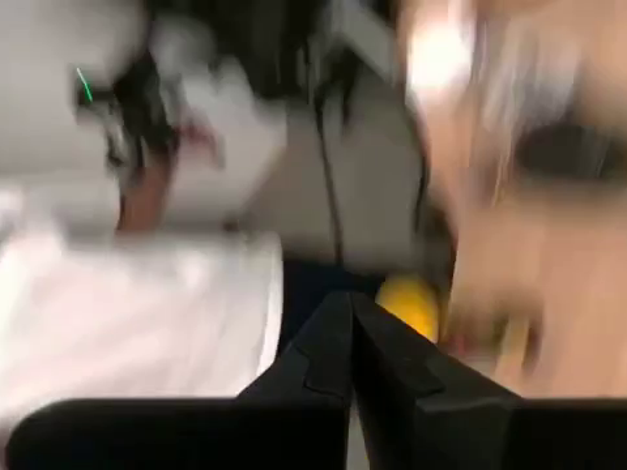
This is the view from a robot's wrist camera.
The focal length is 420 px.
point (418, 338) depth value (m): 0.078
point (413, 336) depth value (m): 0.079
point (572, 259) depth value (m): 0.410
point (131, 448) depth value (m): 0.035
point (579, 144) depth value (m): 0.408
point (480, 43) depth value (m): 0.523
